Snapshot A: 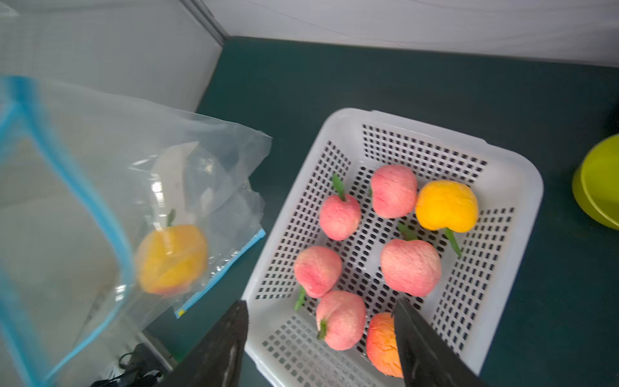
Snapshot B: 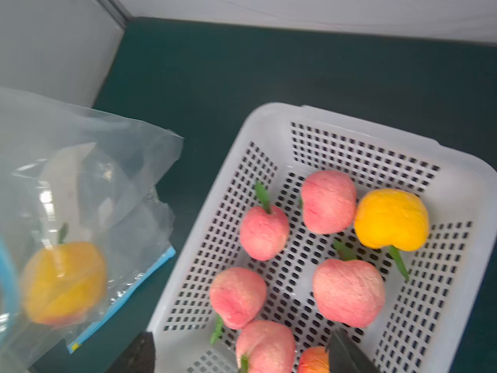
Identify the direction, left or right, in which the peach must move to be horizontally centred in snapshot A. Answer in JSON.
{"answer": "left"}
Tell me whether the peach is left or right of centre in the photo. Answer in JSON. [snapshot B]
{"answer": "right"}
